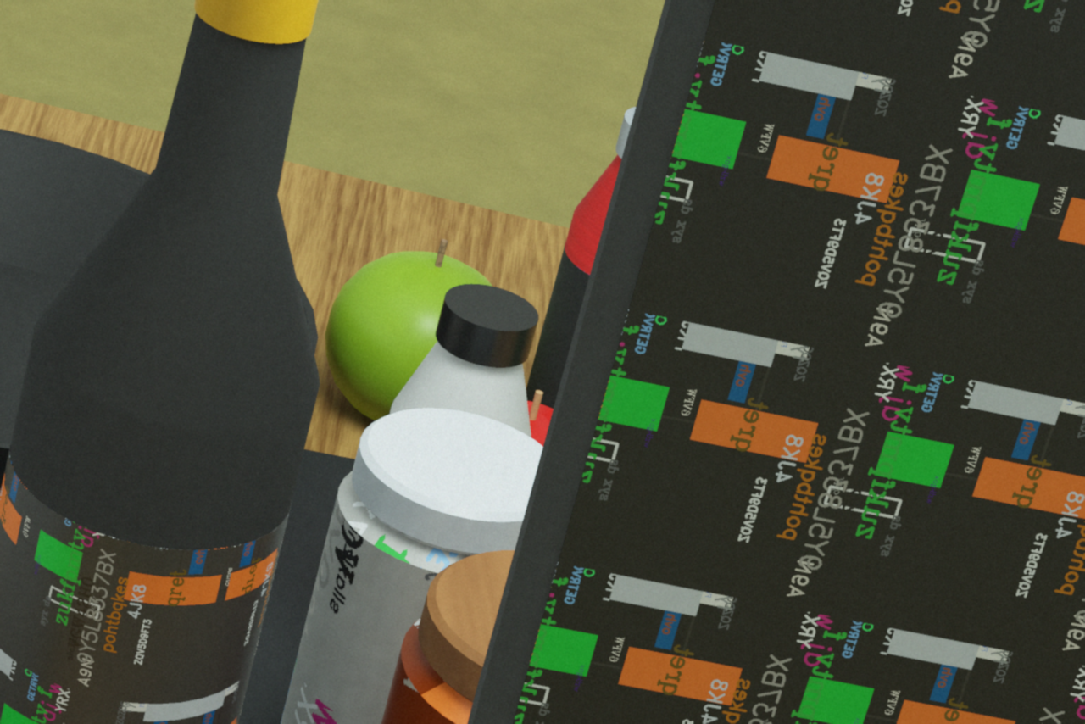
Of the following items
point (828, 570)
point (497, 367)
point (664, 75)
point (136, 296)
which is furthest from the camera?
point (497, 367)

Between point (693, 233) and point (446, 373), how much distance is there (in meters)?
0.369

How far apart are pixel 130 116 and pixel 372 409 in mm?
1959

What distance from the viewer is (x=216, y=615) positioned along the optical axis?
1012 mm

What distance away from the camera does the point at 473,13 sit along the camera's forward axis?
3.700m

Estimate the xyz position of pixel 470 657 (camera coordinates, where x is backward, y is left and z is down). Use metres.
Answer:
(-1.029, 0.019, 0.079)

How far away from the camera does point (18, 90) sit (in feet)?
10.826

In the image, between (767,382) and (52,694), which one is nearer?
(767,382)

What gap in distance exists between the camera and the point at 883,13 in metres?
0.807

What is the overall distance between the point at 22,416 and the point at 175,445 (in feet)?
0.165

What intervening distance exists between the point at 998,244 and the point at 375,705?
0.355 meters

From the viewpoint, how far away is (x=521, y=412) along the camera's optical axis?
1.202m

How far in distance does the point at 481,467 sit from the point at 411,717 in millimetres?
106

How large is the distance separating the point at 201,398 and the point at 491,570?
12.6 cm

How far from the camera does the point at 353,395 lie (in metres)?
1.385

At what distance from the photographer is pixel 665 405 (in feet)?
2.784

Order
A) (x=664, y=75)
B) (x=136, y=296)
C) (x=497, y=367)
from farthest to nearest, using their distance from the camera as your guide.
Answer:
(x=497, y=367), (x=136, y=296), (x=664, y=75)

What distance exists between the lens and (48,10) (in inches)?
136.42

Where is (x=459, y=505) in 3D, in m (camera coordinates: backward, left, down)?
(-1.104, 0.024, 0.041)

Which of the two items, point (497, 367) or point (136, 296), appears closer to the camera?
point (136, 296)

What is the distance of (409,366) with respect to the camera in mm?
1367

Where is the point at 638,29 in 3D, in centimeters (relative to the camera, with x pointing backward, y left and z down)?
(-376.8, -9.4, -32.5)
